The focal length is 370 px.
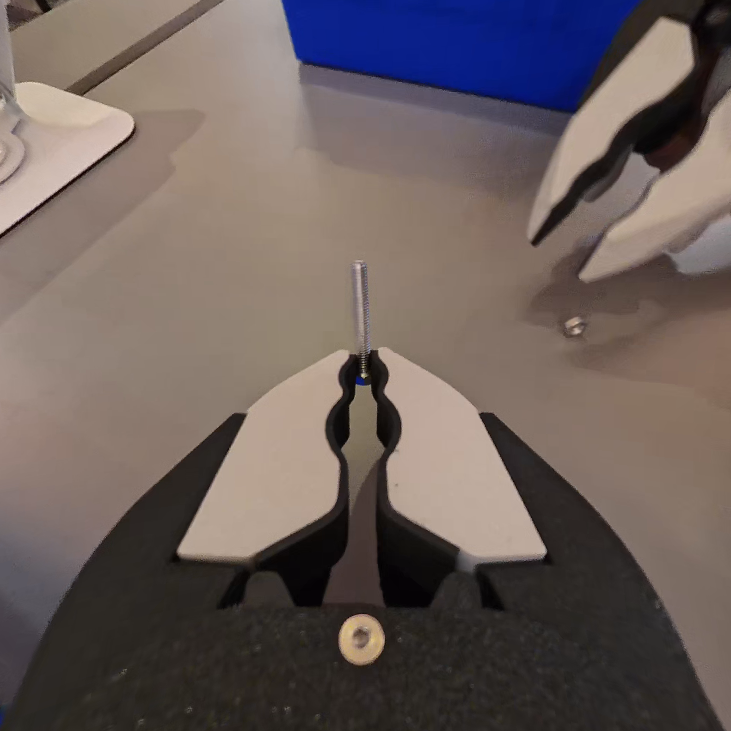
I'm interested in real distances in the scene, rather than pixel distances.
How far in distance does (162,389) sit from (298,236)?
13.3 cm

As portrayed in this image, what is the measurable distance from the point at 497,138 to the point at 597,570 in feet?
1.085

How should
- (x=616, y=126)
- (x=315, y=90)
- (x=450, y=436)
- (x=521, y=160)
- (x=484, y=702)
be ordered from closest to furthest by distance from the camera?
1. (x=484, y=702)
2. (x=450, y=436)
3. (x=616, y=126)
4. (x=521, y=160)
5. (x=315, y=90)

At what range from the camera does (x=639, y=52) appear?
16.3 cm

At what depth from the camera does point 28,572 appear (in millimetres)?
167

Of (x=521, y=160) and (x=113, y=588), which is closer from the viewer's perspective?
(x=113, y=588)

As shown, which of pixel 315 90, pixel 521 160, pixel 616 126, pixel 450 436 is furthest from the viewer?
pixel 315 90

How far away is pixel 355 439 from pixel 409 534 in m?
0.126

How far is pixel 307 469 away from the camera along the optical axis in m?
0.078

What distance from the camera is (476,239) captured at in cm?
25.3

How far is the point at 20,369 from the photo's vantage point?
0.220 metres

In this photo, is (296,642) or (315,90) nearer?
(296,642)

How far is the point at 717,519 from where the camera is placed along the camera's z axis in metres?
0.165

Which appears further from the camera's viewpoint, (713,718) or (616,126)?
(616,126)

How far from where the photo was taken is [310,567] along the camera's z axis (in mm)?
69

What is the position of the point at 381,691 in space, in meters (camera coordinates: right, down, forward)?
(0.002, 0.039, 0.043)

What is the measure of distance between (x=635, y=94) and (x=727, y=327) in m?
0.140

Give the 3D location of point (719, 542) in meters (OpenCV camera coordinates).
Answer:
(0.156, 0.079, 0.160)

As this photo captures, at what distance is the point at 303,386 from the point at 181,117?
0.355m

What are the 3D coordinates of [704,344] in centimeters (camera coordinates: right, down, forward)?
(18.9, -1.1, 20.8)

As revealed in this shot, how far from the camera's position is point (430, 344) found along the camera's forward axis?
21.6cm

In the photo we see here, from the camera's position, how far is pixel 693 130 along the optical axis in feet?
0.614

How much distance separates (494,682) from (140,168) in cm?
38.2
